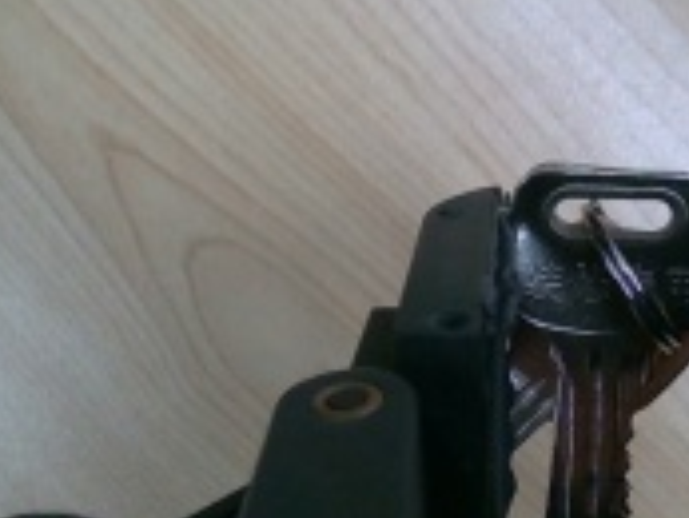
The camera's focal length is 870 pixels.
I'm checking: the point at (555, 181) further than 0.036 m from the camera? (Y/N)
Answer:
Y
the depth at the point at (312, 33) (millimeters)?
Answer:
192
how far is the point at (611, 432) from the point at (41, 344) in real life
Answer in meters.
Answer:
0.143
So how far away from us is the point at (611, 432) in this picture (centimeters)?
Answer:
8.8
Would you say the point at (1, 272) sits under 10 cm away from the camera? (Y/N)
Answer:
N
